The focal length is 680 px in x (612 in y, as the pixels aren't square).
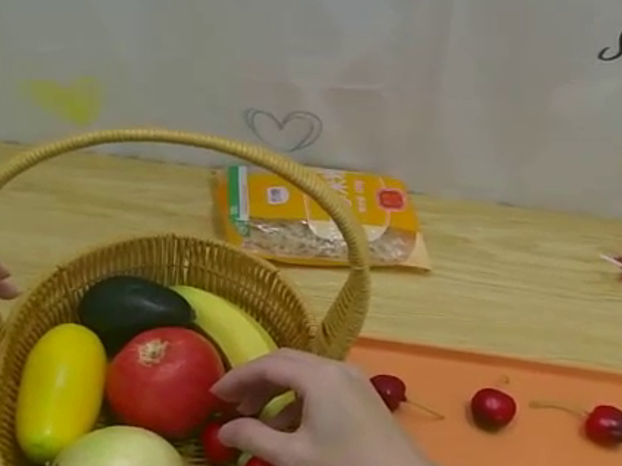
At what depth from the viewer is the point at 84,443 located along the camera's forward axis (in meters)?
0.40

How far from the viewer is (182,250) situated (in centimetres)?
56.7

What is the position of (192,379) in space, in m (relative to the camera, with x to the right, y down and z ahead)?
(-0.081, 0.110, 0.459)

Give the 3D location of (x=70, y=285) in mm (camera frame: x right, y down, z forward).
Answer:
(-191, 46, 525)

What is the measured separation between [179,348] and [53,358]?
90 millimetres

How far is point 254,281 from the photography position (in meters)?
0.56

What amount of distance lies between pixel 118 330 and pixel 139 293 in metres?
0.04

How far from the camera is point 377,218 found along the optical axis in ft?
2.22

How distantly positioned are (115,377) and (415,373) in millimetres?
241

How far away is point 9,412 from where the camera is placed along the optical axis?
442mm

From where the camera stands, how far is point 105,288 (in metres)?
0.51

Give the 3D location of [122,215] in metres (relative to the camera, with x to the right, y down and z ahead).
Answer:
(-0.190, -0.020, 0.669)

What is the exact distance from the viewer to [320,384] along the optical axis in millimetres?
375

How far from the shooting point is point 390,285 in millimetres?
669

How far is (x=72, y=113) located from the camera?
703 millimetres

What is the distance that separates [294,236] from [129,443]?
0.993 feet
